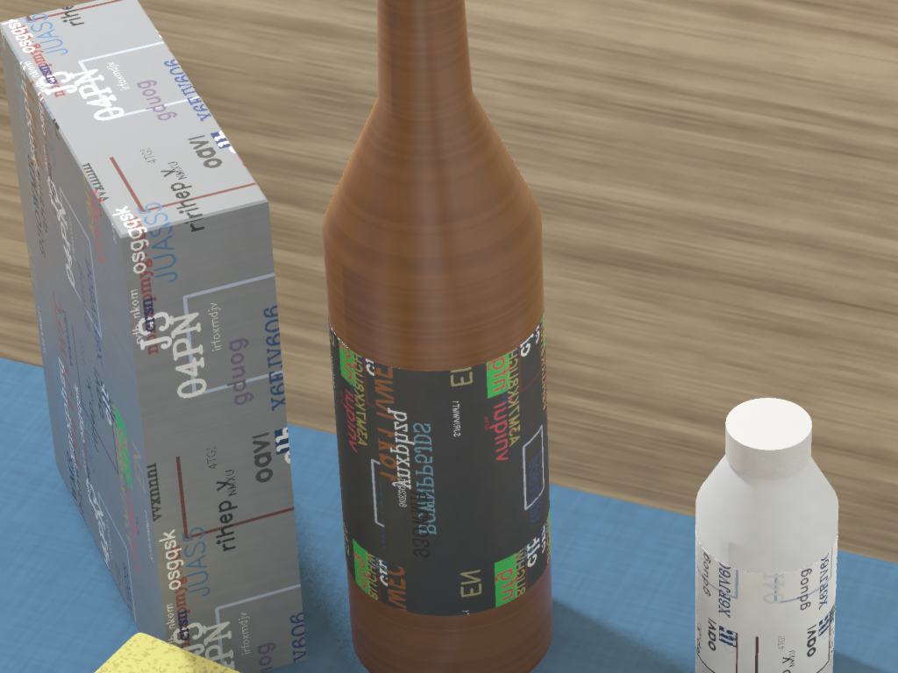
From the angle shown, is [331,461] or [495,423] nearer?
[495,423]

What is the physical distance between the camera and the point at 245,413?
1.205m

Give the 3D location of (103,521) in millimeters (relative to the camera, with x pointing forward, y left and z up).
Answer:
(1313, 133, -71)

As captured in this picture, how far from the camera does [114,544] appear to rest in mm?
1302

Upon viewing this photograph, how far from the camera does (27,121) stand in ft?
4.111

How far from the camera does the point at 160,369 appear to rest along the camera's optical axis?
1180 millimetres

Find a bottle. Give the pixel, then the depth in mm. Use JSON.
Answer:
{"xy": [766, 549], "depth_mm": 1196}

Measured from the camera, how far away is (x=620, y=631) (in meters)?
1.287

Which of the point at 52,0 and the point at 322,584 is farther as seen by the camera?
the point at 52,0

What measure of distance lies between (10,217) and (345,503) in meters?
0.391

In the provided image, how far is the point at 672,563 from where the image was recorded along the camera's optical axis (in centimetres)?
131.7

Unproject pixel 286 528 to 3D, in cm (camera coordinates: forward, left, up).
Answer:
(124.1, 5.9, -7.0)

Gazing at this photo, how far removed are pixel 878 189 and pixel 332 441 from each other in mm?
242

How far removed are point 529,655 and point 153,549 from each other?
14.7 centimetres

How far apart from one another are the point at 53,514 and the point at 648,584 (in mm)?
239

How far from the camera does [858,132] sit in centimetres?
136.3

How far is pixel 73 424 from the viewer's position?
132.2 centimetres

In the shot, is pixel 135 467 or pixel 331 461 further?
pixel 331 461
